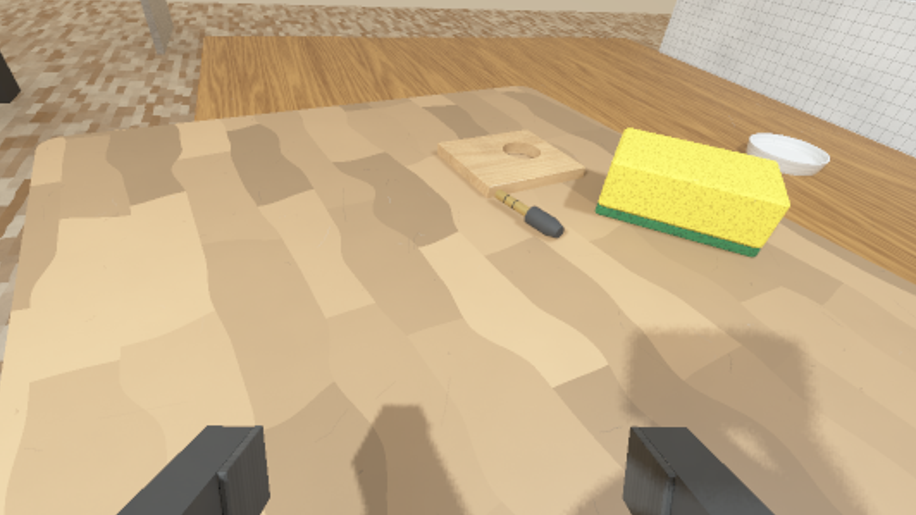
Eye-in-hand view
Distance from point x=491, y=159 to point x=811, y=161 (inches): 11.3
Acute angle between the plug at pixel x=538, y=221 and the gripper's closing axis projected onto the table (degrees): 51
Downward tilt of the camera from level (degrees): 37
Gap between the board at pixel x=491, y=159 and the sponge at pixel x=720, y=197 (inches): 0.7
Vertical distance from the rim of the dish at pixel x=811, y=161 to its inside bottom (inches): 0.3
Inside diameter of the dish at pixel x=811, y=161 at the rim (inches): 2.3
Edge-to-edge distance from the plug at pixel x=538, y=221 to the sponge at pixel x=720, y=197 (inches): 1.6
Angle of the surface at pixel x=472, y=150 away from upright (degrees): 90
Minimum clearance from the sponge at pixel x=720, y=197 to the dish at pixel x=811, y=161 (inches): 3.6
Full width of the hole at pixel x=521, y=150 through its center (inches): 1.1
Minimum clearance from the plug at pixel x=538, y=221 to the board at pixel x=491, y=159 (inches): 0.2
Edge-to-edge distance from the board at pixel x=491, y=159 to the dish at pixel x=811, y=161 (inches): 6.6
